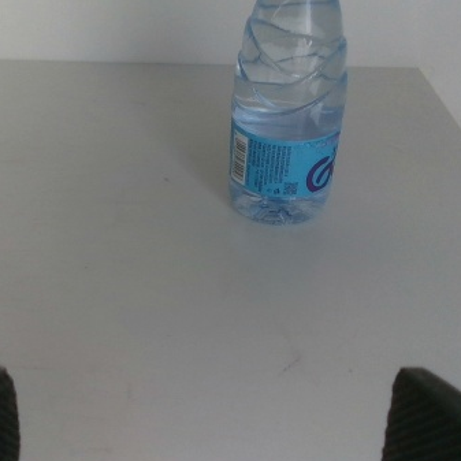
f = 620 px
finger-to-bottle at pixel (292, 80) gap:
252 millimeters
